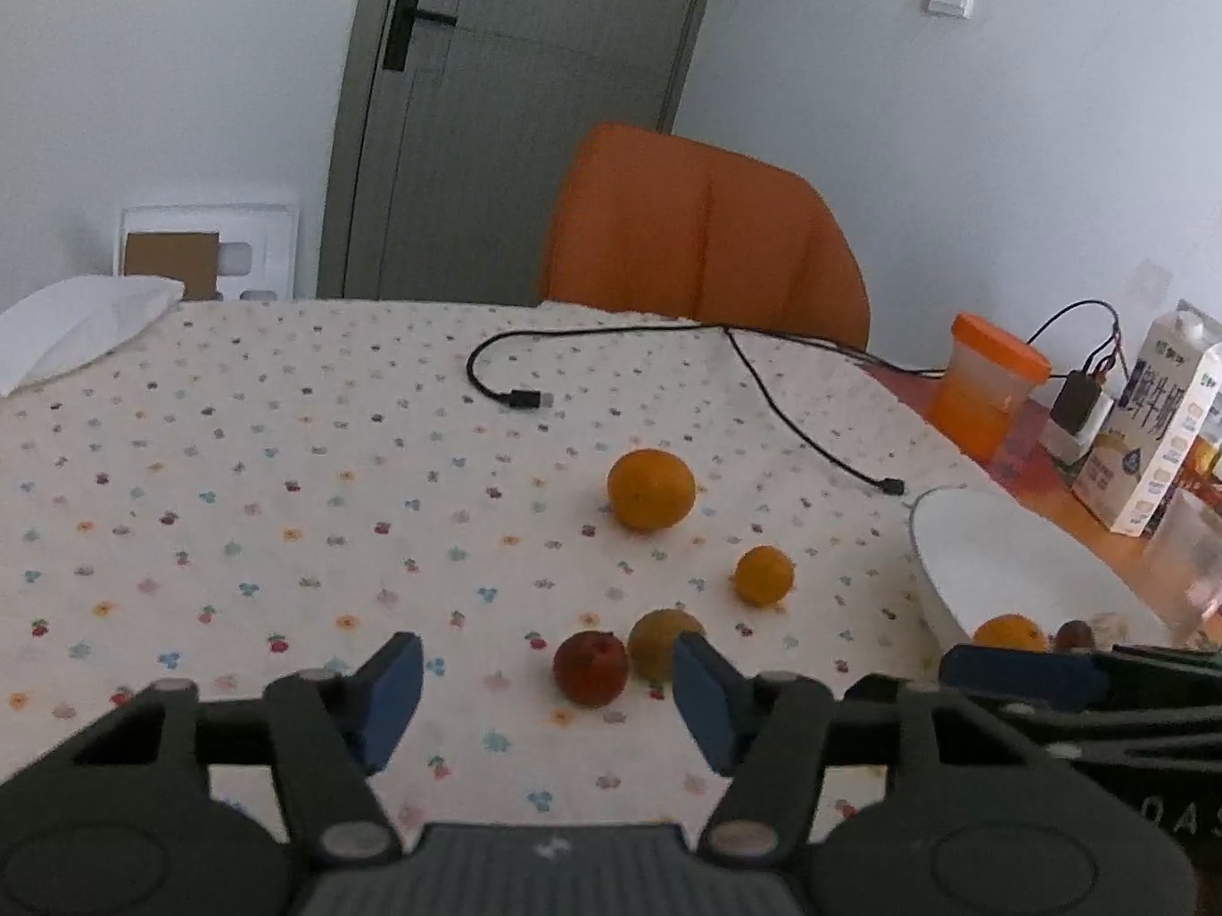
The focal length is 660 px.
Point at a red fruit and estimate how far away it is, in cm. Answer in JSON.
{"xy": [590, 664], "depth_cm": 20.5}
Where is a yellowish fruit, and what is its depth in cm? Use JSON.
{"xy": [649, 643], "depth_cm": 21.9}
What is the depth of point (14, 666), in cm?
15.7
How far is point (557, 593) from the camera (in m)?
0.254
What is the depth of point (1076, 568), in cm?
31.2
